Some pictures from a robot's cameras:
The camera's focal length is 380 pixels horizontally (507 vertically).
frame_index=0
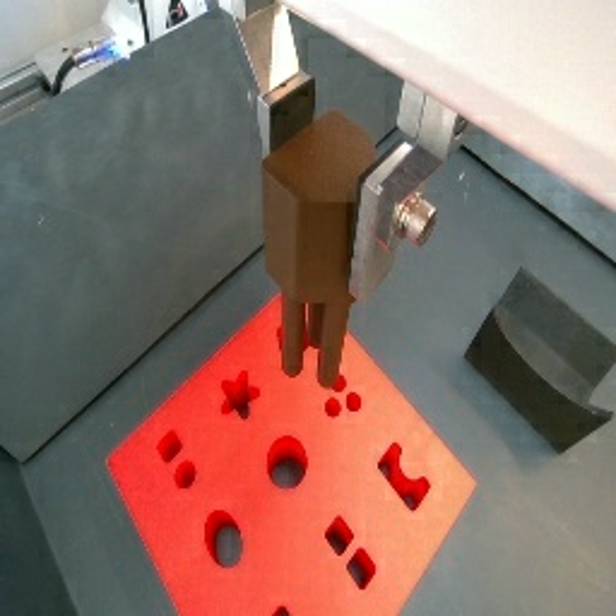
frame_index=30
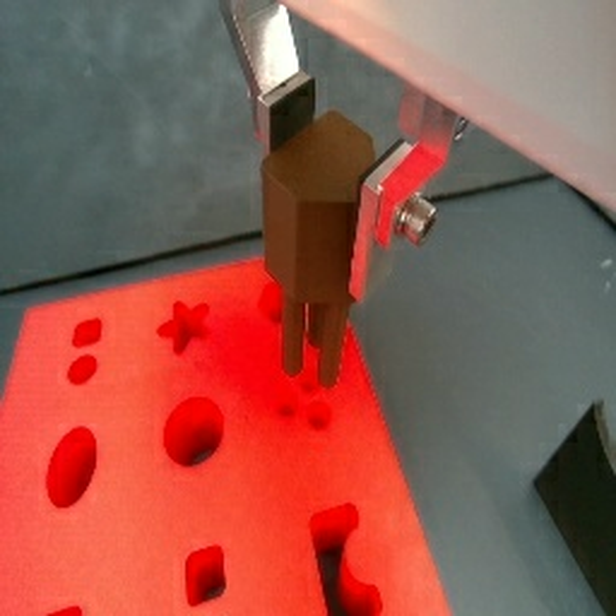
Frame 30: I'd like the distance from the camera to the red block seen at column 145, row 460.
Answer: Roughly 21.4 cm from the viewpoint.
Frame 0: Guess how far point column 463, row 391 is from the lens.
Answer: Close to 41.1 cm.
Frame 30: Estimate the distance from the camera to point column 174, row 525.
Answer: Looks like 19.5 cm.
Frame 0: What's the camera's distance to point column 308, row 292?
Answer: 15.1 cm, roughly.
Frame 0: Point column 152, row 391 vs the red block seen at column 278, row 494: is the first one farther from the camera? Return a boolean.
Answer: True
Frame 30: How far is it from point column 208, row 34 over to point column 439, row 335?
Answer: Straight line: 31.0 cm.
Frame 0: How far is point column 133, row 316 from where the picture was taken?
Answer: I'd estimate 41.1 cm.
